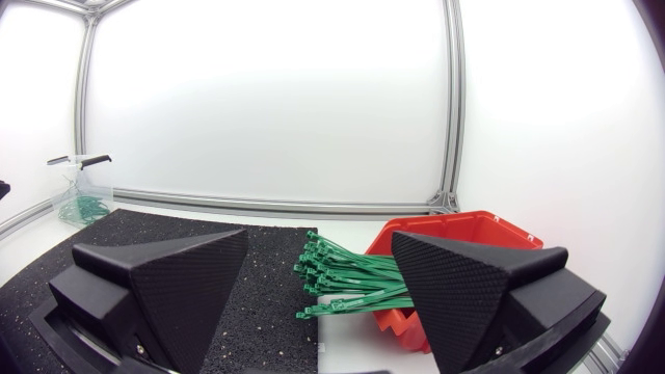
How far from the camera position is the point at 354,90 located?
585 millimetres

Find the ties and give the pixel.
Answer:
(348, 281)

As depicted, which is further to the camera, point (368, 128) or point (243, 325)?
point (368, 128)

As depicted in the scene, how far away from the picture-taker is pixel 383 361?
7.87 inches

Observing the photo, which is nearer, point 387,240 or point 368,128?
point 387,240

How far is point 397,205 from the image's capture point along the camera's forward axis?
636 mm

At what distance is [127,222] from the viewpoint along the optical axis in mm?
439

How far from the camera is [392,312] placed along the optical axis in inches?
8.10

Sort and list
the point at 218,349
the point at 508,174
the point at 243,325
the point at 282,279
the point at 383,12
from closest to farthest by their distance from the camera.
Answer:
the point at 218,349
the point at 243,325
the point at 282,279
the point at 508,174
the point at 383,12

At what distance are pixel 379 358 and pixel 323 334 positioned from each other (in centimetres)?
7.7

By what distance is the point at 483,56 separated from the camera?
432 millimetres

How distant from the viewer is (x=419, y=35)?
54.8 cm

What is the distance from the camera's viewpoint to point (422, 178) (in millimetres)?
641

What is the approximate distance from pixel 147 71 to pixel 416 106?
0.833m

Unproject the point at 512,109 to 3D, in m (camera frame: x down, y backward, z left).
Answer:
(-0.138, -0.362, -0.398)

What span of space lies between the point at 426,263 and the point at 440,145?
634 millimetres

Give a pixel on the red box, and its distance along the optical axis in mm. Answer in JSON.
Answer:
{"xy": [471, 225], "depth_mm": 324}

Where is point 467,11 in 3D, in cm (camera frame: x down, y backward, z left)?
(-45.8, -44.9, -40.4)

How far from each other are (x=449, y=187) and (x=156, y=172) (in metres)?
0.896
